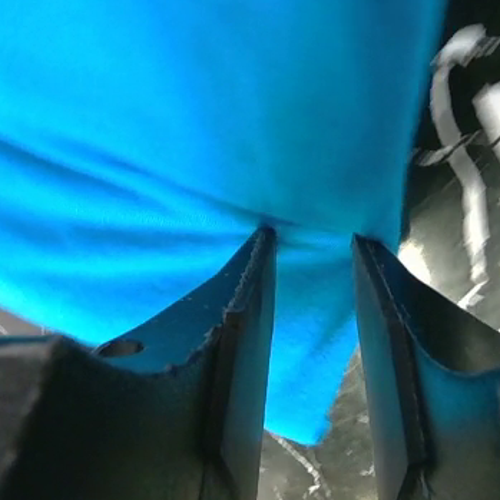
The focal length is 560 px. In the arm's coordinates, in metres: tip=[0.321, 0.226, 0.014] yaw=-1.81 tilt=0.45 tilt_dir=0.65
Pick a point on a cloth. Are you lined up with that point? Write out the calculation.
Cloth: pixel (148, 37)
Where the gripper would land: (315, 240)
Offset right in the picture ≈ -0.039 m
Offset up in the picture ≈ 0.052 m
Picture right, in the arm's axes = (cos(yaw), sin(yaw)) = (cos(-1.81), sin(-1.81)) = (-0.237, -0.972)
Picture up, in the arm's axes = (-sin(yaw), cos(yaw)) = (0.972, -0.237)
Move = offset right × picture right + offset up × picture up = -0.039 × (-0.237, -0.972) + 0.052 × (0.972, -0.237) = (0.060, 0.026) m
New position = tip + move = (0.321, 0.226) + (0.060, 0.026) = (0.381, 0.252) m
Length of the move = √(0.060² + 0.026²) = 0.065 m
Lined up (within 0.02 m)? 0.065 ≥ 0.02, so no
